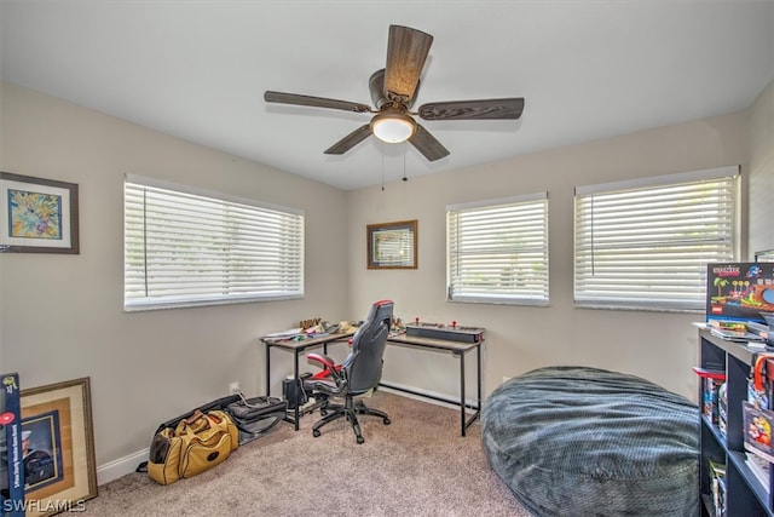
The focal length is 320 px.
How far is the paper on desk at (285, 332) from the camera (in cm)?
329.1
